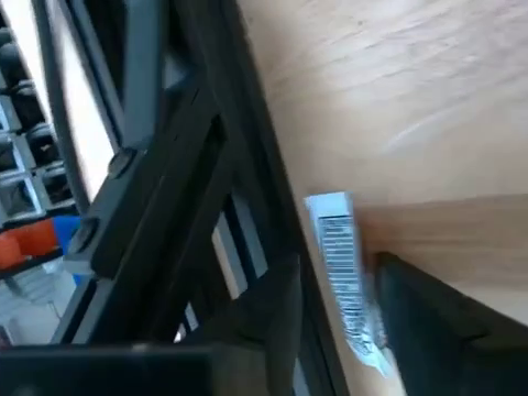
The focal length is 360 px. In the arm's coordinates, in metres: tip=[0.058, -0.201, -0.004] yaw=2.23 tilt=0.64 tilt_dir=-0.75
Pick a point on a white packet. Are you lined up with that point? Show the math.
White packet: at (340, 264)
Where the gripper would land, going straight down: (336, 263)
Error right in the image ≈ 0.004 m
Error up in the image ≈ 0.003 m
Image right, in the arm's axes = (cos(yaw), sin(yaw)) = (cos(2.23), sin(2.23)) = (-0.612, 0.790)
Image up, in the arm's axes = (-sin(yaw), cos(yaw)) = (-0.790, -0.612)
Move = error right * image right + error up * image up = 0.004 * (-0.612, 0.790) + 0.003 * (-0.790, -0.612) = (-0.005, 0.001) m
Target = tip + move = (0.058, -0.201) + (-0.005, 0.001) = (0.053, -0.200) m
Length of the move = sqrt((-0.005)^2 + 0.001^2) = 0.005 m
Lined up (within 0.02 m)? 0.005 < 0.02, so yes
